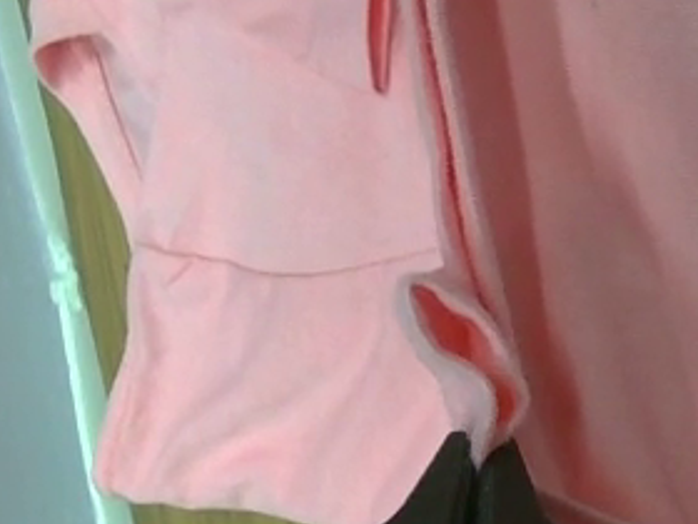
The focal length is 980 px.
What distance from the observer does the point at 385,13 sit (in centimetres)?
24.0

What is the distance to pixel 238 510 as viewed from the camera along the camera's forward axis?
344 mm

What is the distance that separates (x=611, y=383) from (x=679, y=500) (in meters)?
0.03

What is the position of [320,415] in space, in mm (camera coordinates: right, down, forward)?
(-8, 44, 280)

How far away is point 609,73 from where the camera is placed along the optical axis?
0.19 metres

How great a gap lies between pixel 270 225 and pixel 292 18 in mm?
57

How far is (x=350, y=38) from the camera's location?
255 millimetres

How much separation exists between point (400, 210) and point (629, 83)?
81 mm

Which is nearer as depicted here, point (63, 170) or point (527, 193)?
point (527, 193)

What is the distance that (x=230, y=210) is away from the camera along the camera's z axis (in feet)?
0.98

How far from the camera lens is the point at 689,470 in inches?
7.12

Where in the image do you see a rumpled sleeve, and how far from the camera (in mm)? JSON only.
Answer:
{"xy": [220, 98], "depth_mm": 294}

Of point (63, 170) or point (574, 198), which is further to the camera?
point (63, 170)

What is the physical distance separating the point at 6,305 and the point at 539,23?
306 millimetres

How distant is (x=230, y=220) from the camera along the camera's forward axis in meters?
0.30

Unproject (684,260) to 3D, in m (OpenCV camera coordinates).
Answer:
(0.063, -0.001, 0.178)

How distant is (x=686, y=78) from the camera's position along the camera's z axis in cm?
17.5

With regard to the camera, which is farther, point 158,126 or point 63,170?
point 63,170
